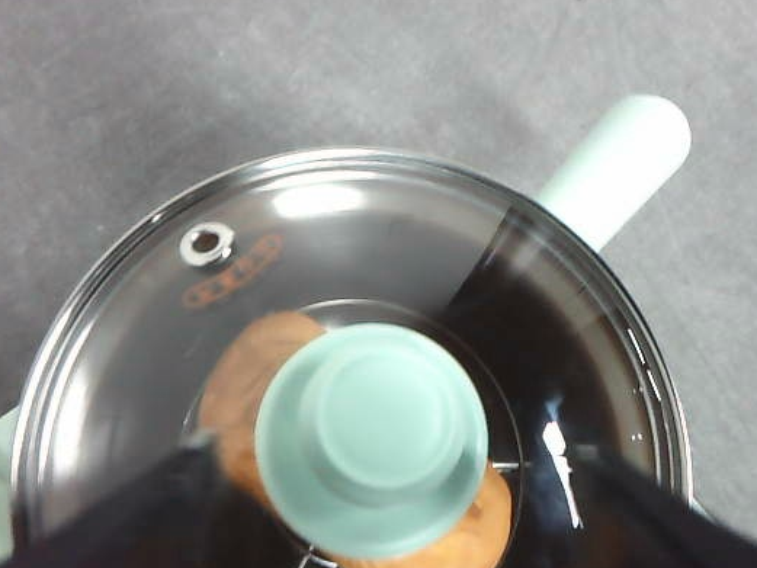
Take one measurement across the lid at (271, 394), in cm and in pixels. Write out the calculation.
Real size ~ 15.7 cm
Edge pixels: (23, 396), (672, 393)
Size in pixels = sqrt((672 - 23)**2 + (396 - 393)**2) = 649 px
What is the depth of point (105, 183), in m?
0.33
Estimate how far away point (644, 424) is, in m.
0.17
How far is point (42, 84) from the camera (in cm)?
34.0
